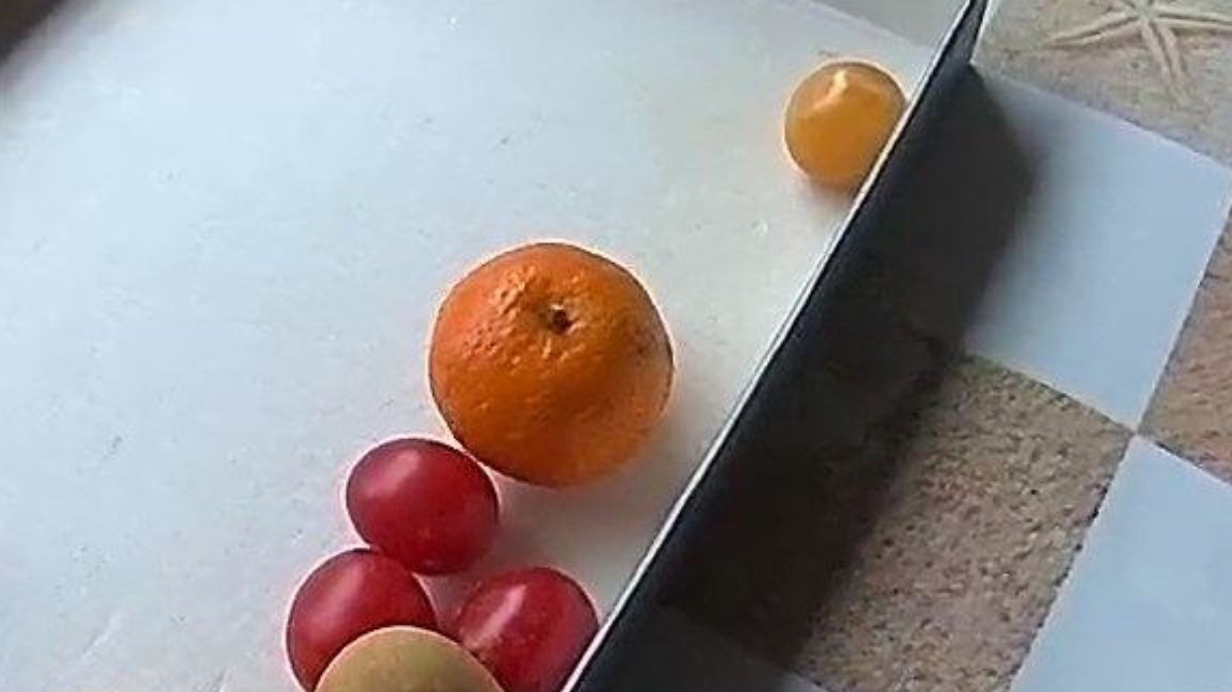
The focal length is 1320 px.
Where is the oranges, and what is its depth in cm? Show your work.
Location: (547, 364)
Opposite edges: (430, 330), (670, 399)
Size in the image = sqrt((670 - 430)**2 + (399 - 330)**2) = 250 px
Actual size ~ 3.8 cm
Distance = focal length * actual size / size in the image = 1320 * 3.8 / 250 = 20.1 cm
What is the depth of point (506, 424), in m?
0.196
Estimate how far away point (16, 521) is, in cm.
21.6
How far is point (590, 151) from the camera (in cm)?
25.1
